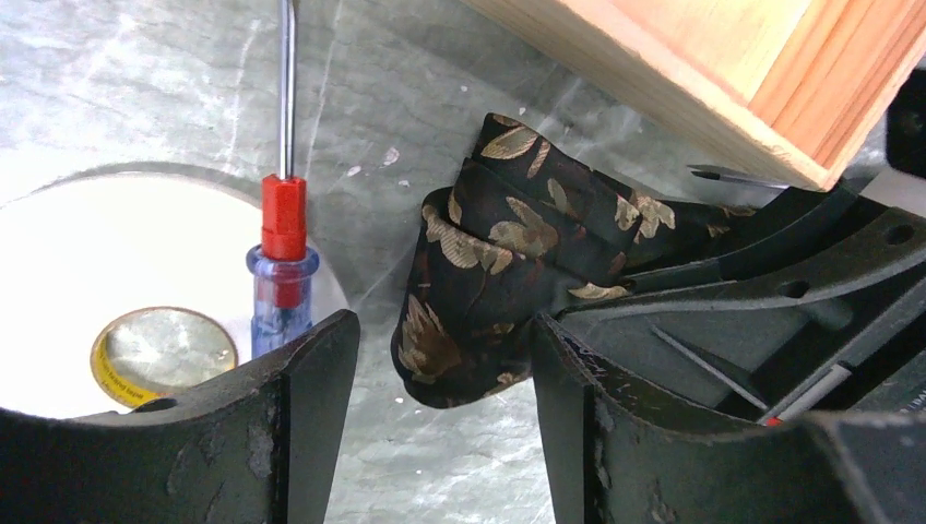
How far apart sideways are the gripper tips and the blue screwdriver, and in what direction (centimeters)?

left: 4.5 centimetres

What is the fingertip distance to the tape roll @ (x=127, y=242) (centimeters)?

9.4 centimetres

